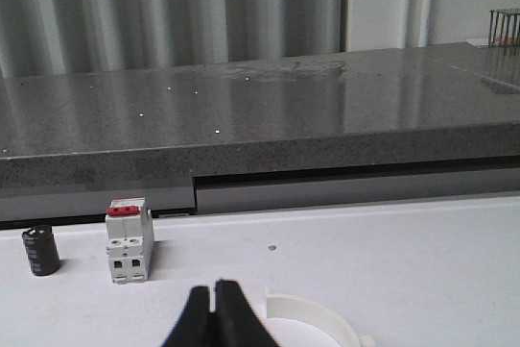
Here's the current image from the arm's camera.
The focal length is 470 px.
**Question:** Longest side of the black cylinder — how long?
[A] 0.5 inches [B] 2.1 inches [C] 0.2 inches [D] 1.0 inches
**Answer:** B

